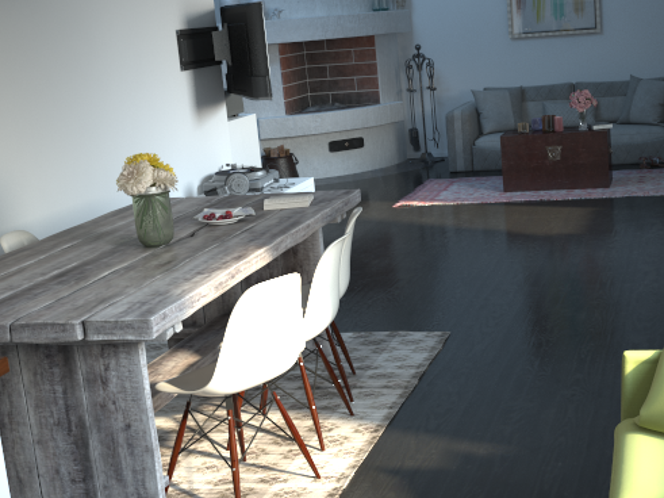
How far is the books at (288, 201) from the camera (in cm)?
552.8
